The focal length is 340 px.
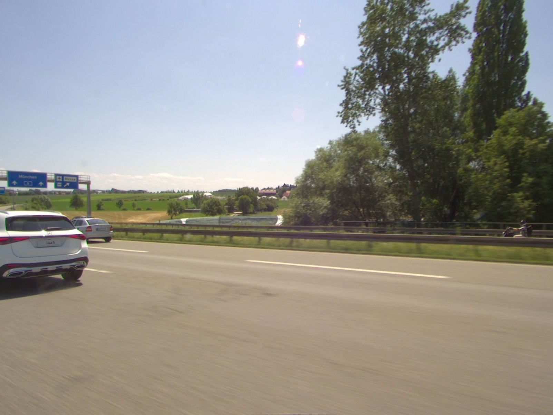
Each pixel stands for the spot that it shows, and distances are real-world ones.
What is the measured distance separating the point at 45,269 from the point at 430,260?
1107 centimetres

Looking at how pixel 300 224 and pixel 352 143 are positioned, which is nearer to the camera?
pixel 300 224

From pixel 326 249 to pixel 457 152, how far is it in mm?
25810

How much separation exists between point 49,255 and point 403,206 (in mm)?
38445

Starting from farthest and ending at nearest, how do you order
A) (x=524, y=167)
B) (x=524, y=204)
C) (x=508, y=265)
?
(x=524, y=167), (x=524, y=204), (x=508, y=265)

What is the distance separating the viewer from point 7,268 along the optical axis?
6.19 metres

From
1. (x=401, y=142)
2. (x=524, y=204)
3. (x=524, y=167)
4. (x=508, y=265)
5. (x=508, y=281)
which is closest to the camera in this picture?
(x=508, y=281)

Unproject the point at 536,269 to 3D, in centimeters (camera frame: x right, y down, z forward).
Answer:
(753, 173, 944)

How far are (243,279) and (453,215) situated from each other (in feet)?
171

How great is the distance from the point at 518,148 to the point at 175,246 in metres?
29.8

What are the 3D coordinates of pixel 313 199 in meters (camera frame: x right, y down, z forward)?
(3.83, -0.79, 34.38)

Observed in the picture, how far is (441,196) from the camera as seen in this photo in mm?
45537

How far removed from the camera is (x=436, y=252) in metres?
12.6

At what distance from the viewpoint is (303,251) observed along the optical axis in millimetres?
14937

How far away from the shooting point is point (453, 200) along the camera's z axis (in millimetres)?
46909

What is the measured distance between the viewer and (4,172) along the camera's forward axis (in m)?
56.4

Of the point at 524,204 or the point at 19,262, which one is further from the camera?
the point at 524,204

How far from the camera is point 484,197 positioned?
2925 centimetres

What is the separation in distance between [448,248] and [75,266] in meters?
12.1

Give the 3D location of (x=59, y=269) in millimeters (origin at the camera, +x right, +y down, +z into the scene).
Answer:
(-3858, 1063, 6235)

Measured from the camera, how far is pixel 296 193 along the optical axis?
38898 millimetres

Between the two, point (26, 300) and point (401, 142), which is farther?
point (401, 142)

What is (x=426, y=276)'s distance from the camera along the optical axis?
8424mm
